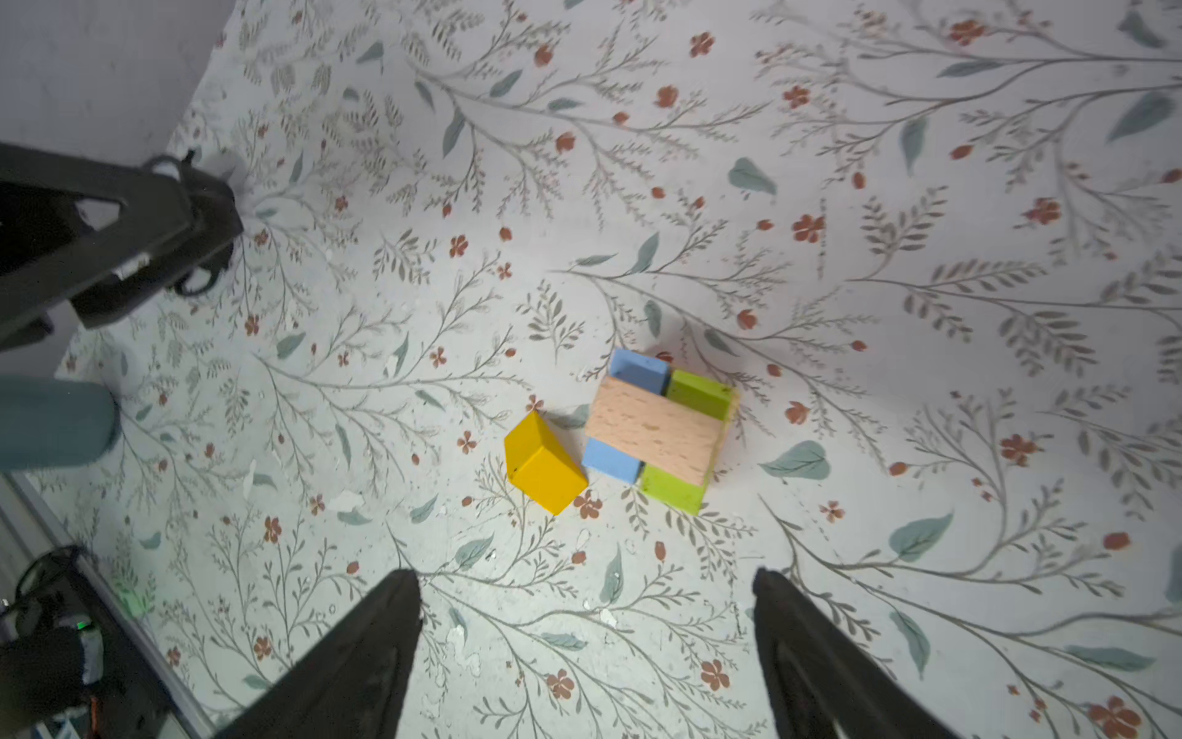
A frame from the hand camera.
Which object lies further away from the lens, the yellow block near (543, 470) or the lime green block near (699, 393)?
yellow block
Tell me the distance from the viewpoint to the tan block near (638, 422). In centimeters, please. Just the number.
19.3
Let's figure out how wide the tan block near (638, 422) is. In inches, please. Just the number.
1.1
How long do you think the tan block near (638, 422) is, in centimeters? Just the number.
5.8
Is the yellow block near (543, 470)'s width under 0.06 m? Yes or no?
Yes
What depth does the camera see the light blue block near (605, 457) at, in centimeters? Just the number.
21.0
